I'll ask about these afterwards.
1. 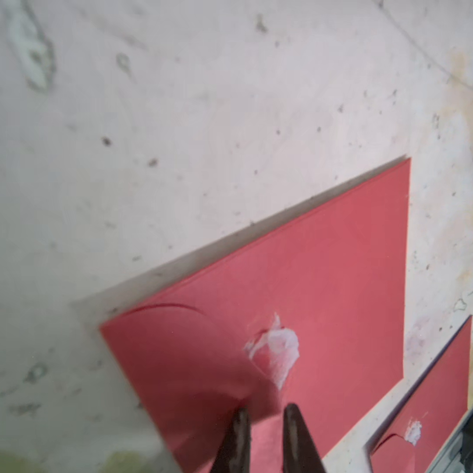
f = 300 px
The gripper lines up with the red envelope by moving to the right.
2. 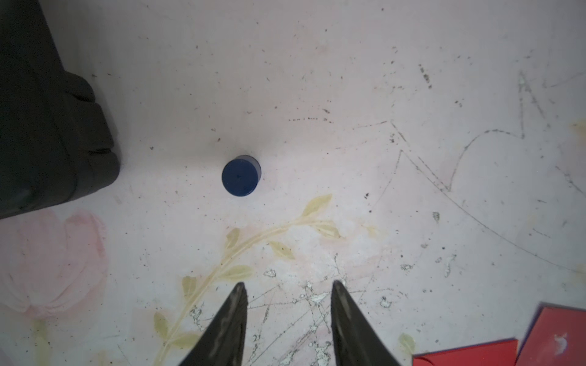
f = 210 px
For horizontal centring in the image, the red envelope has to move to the left.
